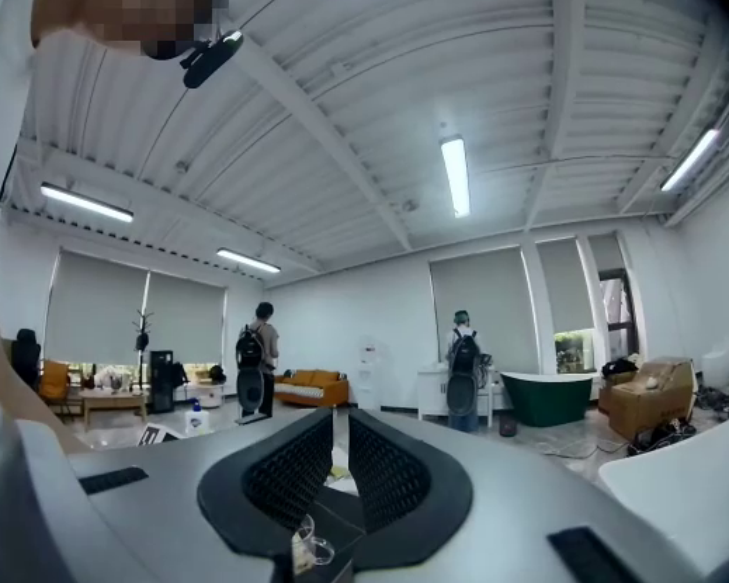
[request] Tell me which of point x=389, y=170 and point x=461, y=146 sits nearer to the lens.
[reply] Point x=461, y=146
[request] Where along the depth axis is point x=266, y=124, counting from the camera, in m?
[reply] 1.37 m
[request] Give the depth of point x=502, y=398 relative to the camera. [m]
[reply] 2.51 m
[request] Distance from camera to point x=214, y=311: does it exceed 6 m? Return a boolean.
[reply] False
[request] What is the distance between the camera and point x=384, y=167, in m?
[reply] 2.04 m
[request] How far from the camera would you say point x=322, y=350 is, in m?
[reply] 4.08 m
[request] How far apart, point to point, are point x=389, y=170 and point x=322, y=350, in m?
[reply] 3.36 m
